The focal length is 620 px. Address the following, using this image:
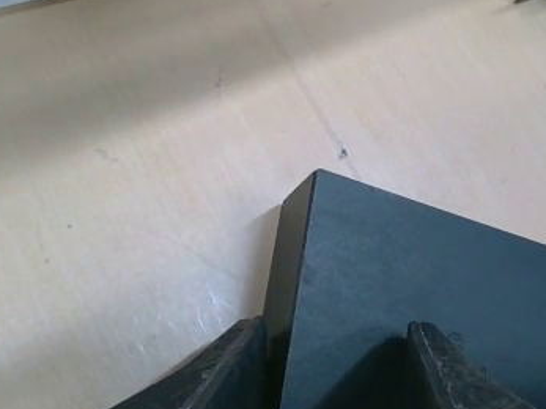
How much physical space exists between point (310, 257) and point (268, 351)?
2.4 cm

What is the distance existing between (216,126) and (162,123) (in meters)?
0.014

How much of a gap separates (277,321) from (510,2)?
16.7 centimetres

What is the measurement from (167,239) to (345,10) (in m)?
0.099

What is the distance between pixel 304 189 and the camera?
152 mm

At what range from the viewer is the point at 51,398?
141 millimetres

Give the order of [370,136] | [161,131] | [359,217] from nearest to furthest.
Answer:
[359,217] → [161,131] → [370,136]

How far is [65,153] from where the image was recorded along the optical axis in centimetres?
16.1

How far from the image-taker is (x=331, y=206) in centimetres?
14.5

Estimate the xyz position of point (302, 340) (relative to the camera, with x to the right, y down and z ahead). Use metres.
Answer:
(0.007, 0.029, 0.132)

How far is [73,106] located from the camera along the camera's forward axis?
0.544 ft

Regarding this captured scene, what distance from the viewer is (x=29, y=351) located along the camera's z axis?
0.143 m

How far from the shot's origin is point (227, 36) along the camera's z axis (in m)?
0.188

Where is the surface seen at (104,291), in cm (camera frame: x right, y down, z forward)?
(-4.0, 2.1, 15.2)

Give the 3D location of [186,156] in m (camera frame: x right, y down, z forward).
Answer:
(-0.022, -0.012, 0.171)

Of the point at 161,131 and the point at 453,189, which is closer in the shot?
the point at 161,131

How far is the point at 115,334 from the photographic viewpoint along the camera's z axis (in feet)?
0.491

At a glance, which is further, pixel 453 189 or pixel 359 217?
pixel 453 189

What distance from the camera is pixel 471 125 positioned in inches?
8.20

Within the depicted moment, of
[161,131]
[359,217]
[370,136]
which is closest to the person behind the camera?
[359,217]

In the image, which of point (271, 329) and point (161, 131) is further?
point (161, 131)

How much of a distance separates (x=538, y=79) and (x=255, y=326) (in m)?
0.156

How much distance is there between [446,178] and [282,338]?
0.295ft
